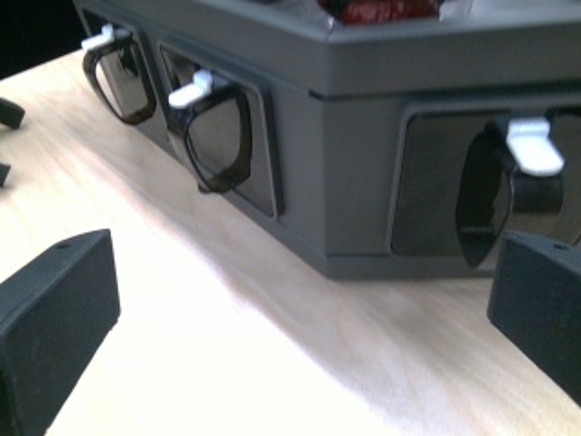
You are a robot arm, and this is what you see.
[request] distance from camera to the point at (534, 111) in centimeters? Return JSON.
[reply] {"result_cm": 13.8}
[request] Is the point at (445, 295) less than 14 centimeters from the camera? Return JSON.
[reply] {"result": false}
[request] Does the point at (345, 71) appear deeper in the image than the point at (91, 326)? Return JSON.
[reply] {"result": true}
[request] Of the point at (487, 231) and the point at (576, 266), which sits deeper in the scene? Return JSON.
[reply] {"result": "point at (487, 231)"}
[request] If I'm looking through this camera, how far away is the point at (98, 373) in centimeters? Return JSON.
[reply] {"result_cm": 19.8}
